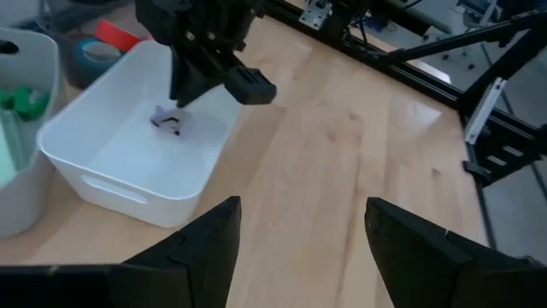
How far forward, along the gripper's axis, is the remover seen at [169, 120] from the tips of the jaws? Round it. Around 25 centimeters
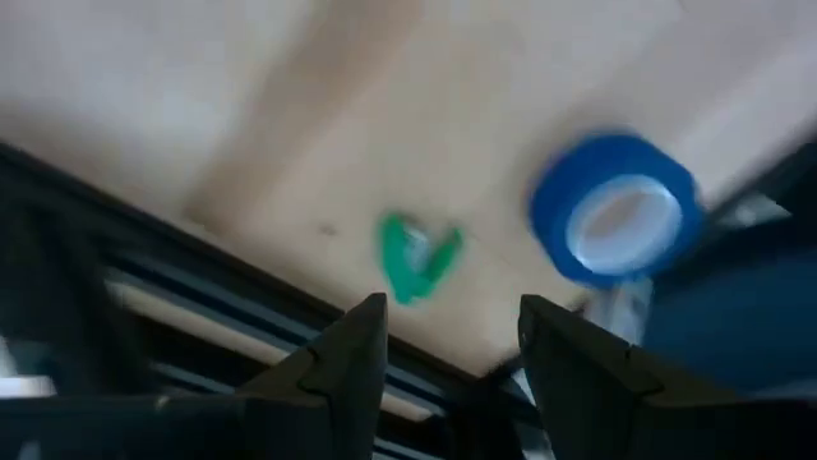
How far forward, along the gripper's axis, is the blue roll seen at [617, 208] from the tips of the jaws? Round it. Around 6 centimeters
